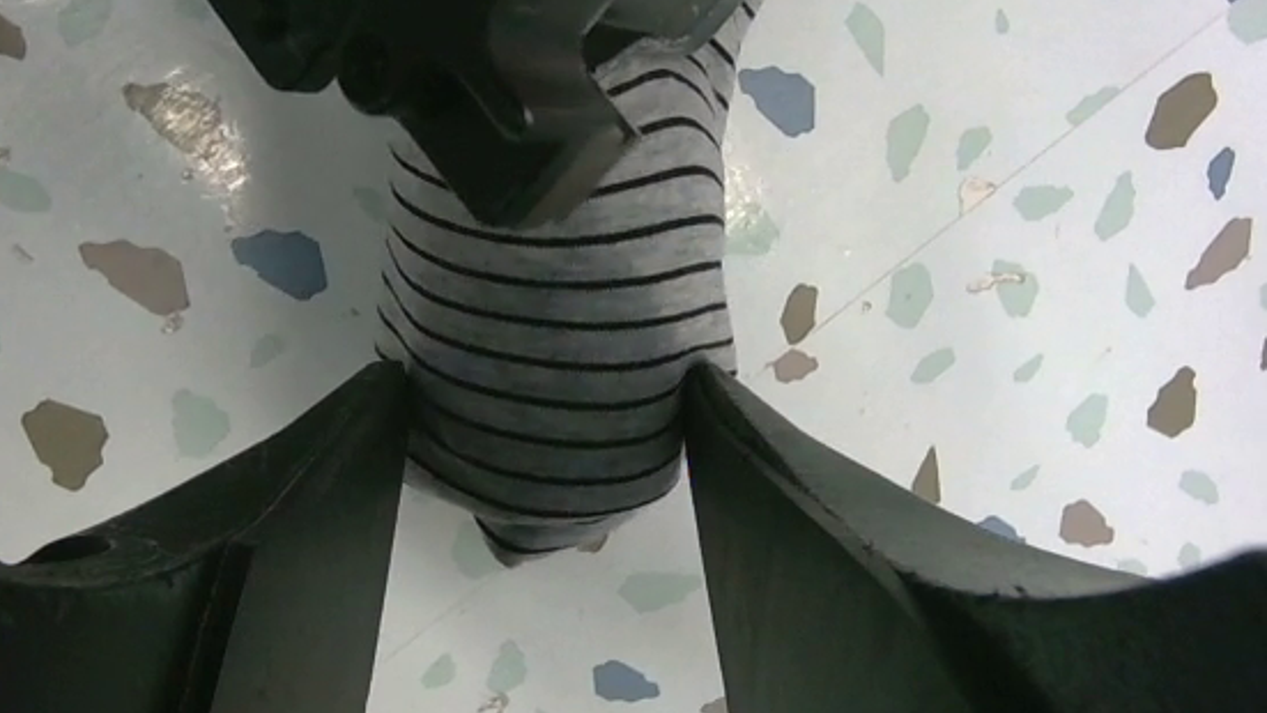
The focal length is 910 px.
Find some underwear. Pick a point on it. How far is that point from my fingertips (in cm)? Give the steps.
Where the fingertips would meet: at (541, 380), depth: about 14.9 cm
Underwear: at (557, 316), depth: about 13.1 cm
Ahead = object depth - fingertip depth = 13.1 - 14.9 = -1.8 cm
Right of the fingertips: about 0.3 cm
Down from the fingertips: about -1.1 cm
Straight-line distance = sqrt(ahead^2 + right^2 + down^2) = sqrt((-1.8)^2 + 0.3^2 + (-1.1)^2) = 2.1 cm
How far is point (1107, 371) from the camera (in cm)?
22.1
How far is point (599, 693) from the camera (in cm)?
22.4
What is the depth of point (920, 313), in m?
0.205
